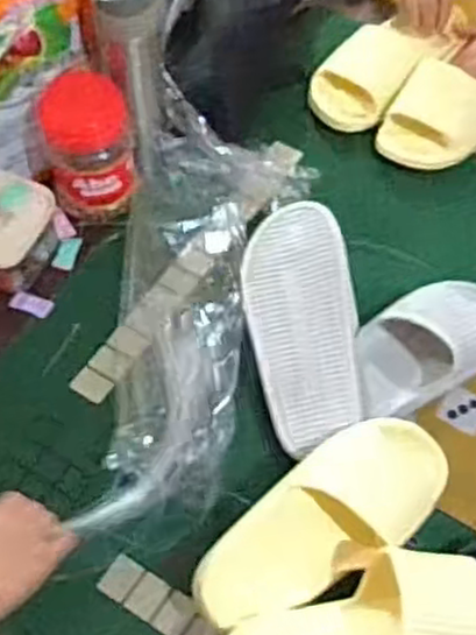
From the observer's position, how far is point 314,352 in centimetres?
81.0

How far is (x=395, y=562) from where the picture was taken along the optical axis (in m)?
0.667

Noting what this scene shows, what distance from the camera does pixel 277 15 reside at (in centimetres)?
104.4

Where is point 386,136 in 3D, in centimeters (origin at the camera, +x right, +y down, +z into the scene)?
(16.8, -20.1, 100.2)

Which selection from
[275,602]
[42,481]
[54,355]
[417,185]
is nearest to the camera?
[275,602]

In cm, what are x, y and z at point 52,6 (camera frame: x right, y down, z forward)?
(-17.7, -29.5, 86.3)

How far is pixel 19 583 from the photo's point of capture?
2.147 feet

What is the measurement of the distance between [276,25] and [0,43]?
1.135 ft

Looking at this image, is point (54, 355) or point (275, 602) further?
point (54, 355)

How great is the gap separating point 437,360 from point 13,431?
0.411 m

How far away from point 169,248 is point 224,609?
1.307 feet

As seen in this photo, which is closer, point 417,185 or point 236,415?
point 236,415

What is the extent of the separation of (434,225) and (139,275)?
1.071ft

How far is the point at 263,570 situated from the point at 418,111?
54.6cm

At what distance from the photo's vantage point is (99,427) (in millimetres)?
828

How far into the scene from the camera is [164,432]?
801 millimetres

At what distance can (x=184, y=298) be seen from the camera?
2.941ft

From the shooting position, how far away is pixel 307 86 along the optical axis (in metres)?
1.047

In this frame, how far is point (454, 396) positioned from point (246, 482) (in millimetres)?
228

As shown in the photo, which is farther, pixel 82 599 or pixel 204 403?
pixel 204 403

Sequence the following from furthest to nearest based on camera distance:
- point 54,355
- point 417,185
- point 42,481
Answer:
point 417,185, point 54,355, point 42,481

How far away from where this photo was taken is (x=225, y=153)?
958mm

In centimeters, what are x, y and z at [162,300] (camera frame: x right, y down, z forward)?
(-7.8, -1.7, 89.8)
